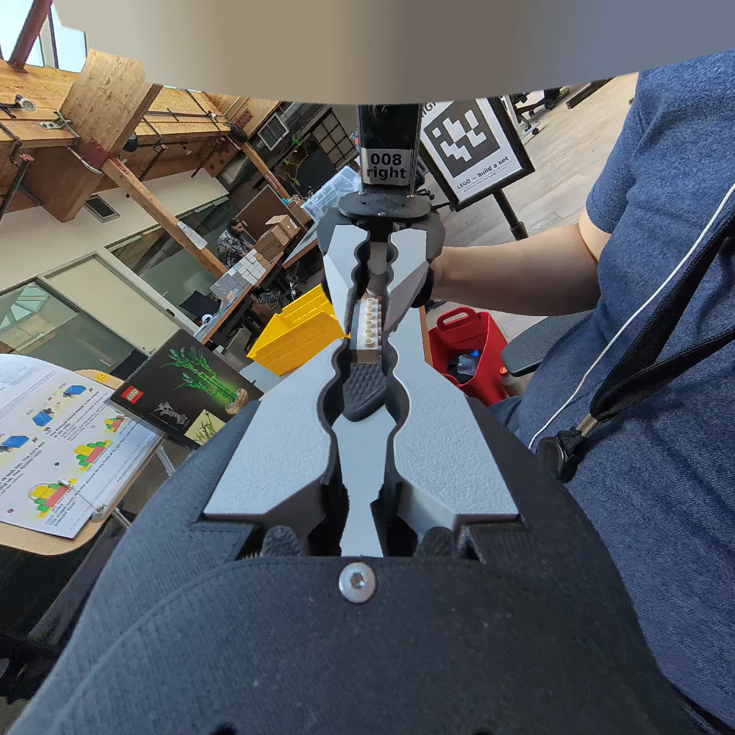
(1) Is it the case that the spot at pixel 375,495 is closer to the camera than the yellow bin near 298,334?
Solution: Yep
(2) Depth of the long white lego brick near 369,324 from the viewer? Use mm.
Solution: 148 millimetres
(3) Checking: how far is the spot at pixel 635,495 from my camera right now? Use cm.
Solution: 17.0 centimetres
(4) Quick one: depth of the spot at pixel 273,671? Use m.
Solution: 0.041 metres
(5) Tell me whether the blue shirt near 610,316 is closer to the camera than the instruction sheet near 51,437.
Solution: Yep
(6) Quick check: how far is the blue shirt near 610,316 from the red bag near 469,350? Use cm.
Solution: 127.5 centimetres
